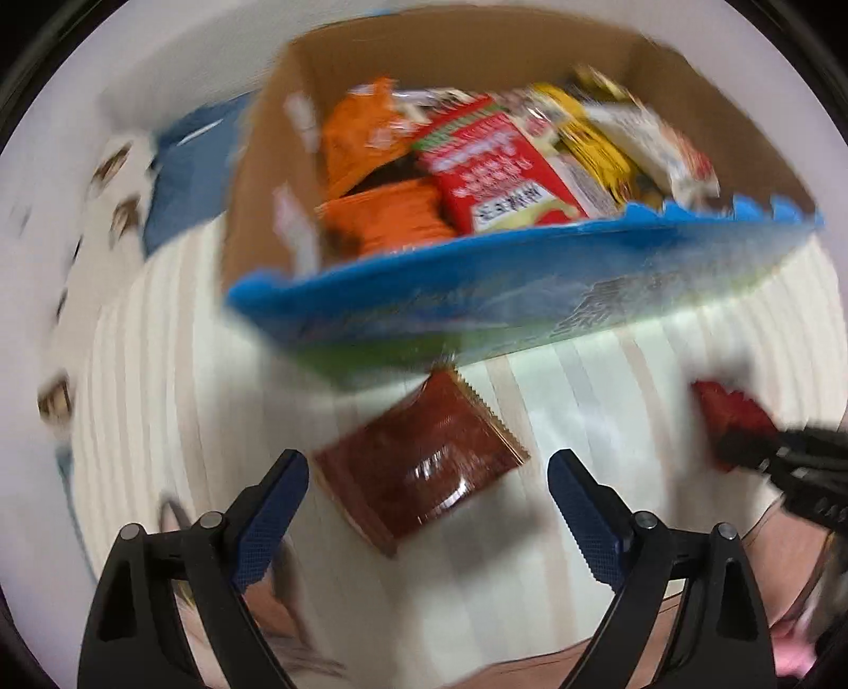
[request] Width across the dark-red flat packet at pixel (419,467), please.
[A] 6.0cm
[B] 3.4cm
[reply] [A]
